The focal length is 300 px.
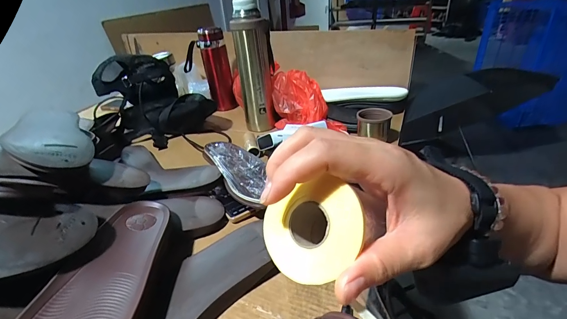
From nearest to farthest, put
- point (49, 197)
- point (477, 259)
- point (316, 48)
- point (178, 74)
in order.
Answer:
1. point (477, 259)
2. point (49, 197)
3. point (316, 48)
4. point (178, 74)

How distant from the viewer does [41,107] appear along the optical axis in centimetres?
179.3

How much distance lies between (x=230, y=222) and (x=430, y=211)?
34.9 centimetres

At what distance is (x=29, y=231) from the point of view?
1.029 feet

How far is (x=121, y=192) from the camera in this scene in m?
0.451

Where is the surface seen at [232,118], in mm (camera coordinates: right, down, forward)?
(-146, -118, 865)

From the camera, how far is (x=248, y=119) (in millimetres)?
778

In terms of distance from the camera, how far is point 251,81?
716 millimetres

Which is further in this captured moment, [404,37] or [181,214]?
[404,37]

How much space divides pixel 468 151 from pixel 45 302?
222.3 centimetres

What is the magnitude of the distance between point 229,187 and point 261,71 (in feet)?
1.121

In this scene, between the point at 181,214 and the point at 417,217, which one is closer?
the point at 417,217

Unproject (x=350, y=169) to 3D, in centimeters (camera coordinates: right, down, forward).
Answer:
(3.7, 0.5, 16.6)

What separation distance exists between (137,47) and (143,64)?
1.616 ft

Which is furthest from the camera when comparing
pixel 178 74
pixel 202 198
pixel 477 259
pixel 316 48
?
pixel 178 74

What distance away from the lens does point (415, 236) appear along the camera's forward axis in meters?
0.172

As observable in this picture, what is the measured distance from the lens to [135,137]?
76.2cm

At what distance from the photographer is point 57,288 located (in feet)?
0.992

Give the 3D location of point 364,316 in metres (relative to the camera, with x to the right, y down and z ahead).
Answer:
(0.044, 0.085, 0.162)

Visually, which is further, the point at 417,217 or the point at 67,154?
the point at 67,154

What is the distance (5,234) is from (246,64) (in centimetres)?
53.3

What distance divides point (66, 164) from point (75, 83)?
1.935 metres

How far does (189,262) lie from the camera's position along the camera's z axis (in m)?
0.390
